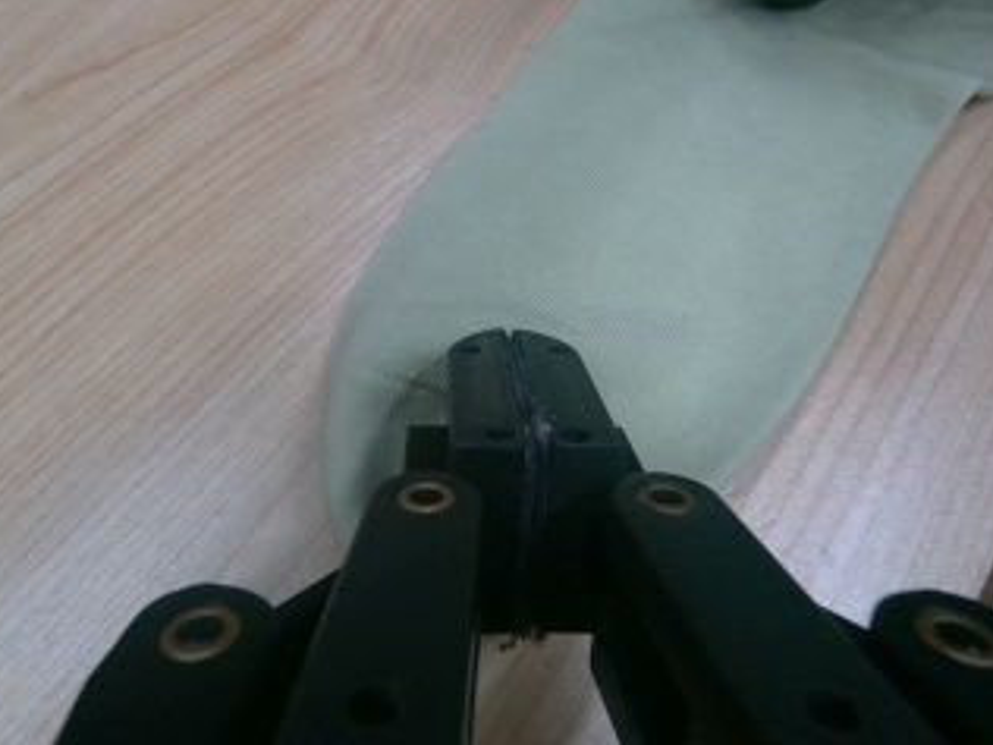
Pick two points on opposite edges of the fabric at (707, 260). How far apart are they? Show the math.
True size: about 7.7 cm
Edge pixels: (496, 104), (824, 347)
Size in pixels = sqrt((824 - 496)^2 + (347 - 104)^2) = 408 px
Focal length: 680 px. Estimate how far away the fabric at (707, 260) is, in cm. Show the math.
Depth = focal length * true size / size in pixels = 680 * 7.7 / 408 = 12.8 cm
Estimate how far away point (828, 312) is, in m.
0.12
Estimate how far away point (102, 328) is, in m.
0.12
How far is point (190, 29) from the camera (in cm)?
14.8
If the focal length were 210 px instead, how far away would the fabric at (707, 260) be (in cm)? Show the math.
Depth = focal length * true size / size in pixels = 210 * 7.7 / 408 = 4.0 cm
